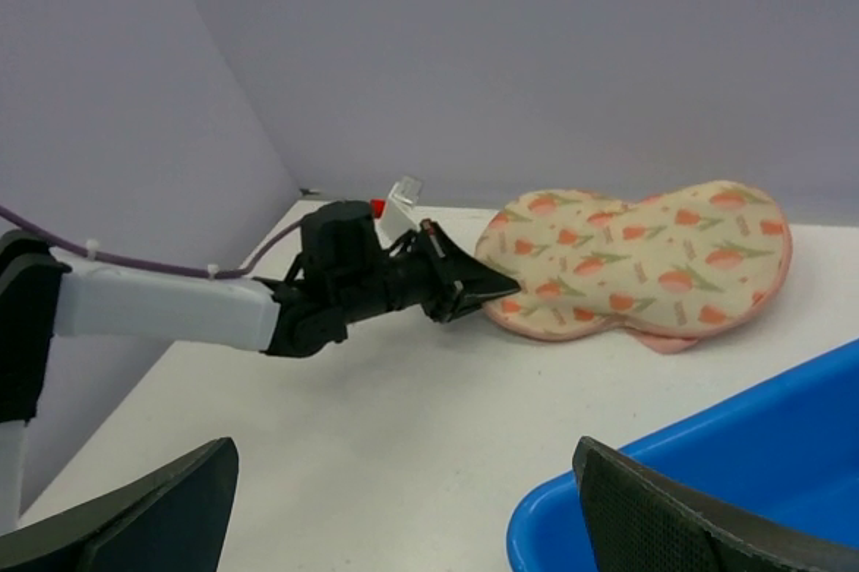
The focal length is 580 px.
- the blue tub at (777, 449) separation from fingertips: 36.3 cm
